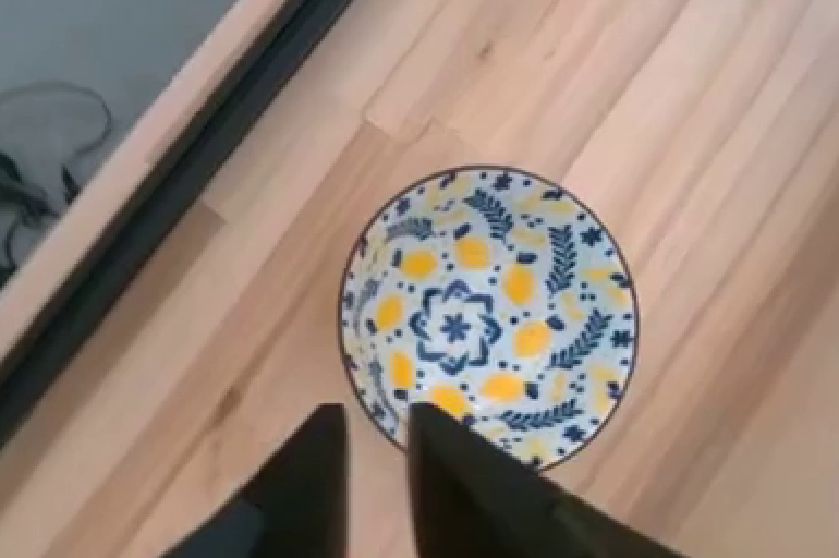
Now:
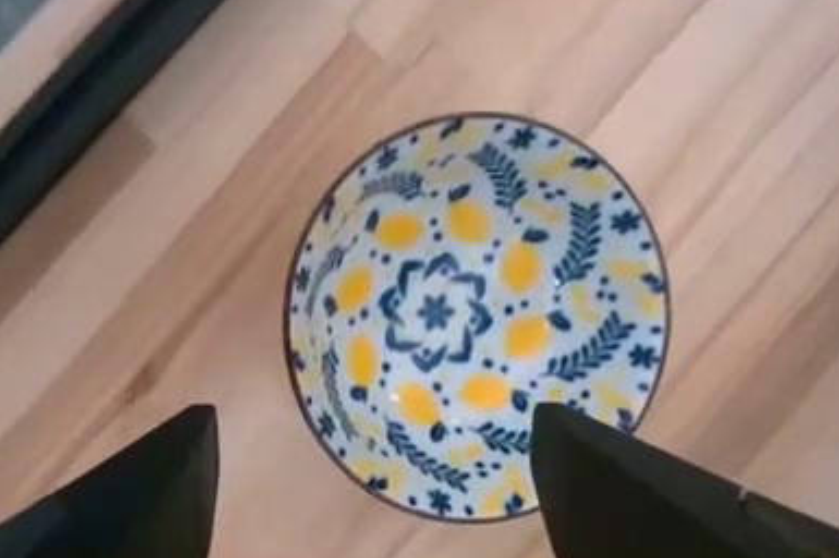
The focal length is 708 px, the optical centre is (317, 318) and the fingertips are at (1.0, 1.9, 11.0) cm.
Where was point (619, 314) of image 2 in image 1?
[599, 310]
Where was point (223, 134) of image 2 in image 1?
[275, 205]
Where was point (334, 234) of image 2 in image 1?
[369, 268]
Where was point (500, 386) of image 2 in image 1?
[514, 381]
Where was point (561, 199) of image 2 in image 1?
[540, 226]
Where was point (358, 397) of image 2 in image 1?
[400, 397]
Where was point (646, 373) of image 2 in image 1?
[625, 351]
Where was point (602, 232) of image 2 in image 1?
[576, 247]
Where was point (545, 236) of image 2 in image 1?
[534, 257]
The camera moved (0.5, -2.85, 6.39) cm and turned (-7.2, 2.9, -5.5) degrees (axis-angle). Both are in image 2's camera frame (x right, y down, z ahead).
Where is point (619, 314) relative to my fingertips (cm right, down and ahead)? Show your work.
In image 1: (599, 310)
Lens distortion: small
Without the rotation = (599, 310) rotated by (7.2, -2.9, 5.5) degrees = (564, 247)
Parallax in y = 247 - 314 = -67 px
Pixels from centre = 247 - 318 = -71 px
Depth = (focal length * move down - pixels from centre * move ahead) / parallax = (708 * (-2.85) - (-71) * 6.39) / (-67) = (-2017.8 - (-453.69)) / (-67) = -1564.11 / (-67) = 23.3 cm
Right of the camera = (x - centre x) * depth / focal length = (619 - 317) * 23.3 / 708 = 9.9 cm
Down from the camera = (y - centre y) * depth / focal length = (314 - 318) * 23.3 / 708 = -0.1 cm
From the fingertips = (right, down, depth) - fingertips = (9.9, -0.1, 23.3) - (1.0, 1.9, 11.0) = (8.9, -2.0, 12.3) cm
Is that point where the fingertips would close? no
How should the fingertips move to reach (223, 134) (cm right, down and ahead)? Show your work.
In image 1: (275, 205)
Lens distortion: small
Without the rotation = (275, 205) rotated by (7.2, -2.9, 5.5) degrees = (253, 105)
Parallax in x = 253 - 223 = 30 px
Pixels from centre = 253 - 317 = -64 px
Depth = (focal length * move right - pixels from centre * move ahead) / parallax = (708 * 0.5 - (-64) * 6.39) / 30 = (354 - (-408.96)) / 30 = 762.96 / 30 = 25.4 cm
Right of the camera = (x - centre x) * depth / focal length = (223 - 317) * 25.4 / 708 = -3.4 cm
Down from the camera = (y - centre y) * depth / focal length = (134 - 318) * 25.4 / 708 = -6.6 cm
From the fingertips = (right, down, depth) - fingertips = (-3.4, -6.6, 25.4) - (1.0, 1.9, 11.0) = (-4.4, -8.5, 14.4) cm
Is that point where the fingertips would close? no
